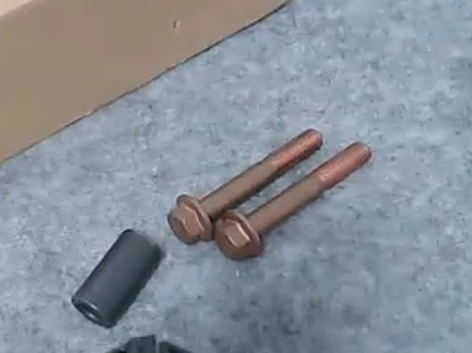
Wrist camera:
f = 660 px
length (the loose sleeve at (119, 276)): 3.7cm
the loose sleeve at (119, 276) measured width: 1.7cm
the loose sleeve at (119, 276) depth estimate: 23.5cm
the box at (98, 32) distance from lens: 27.0cm
